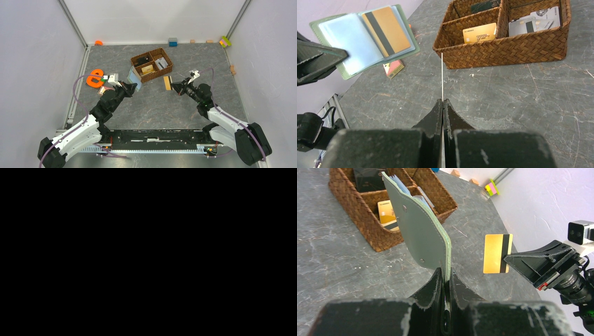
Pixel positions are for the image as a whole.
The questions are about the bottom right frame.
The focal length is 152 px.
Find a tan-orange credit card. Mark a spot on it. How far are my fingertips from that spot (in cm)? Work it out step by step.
Where the fingertips would meet: pixel (445, 271), depth ≈ 14.9 cm
Tan-orange credit card: pixel (497, 253), depth ≈ 30.8 cm
Ahead = object depth − fingertip depth = 30.8 − 14.9 = 15.9 cm
Right of the fingertips ≈ 10.3 cm
Down from the fingertips ≈ -1.6 cm
Distance = √(ahead² + right² + down²) = √(15.9² + 10.3² + (-1.6)²) = 19.0 cm
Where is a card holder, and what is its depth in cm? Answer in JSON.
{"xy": [419, 234], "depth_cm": 15.6}
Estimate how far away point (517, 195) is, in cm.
78.4
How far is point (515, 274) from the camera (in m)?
0.646
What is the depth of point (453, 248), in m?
0.478
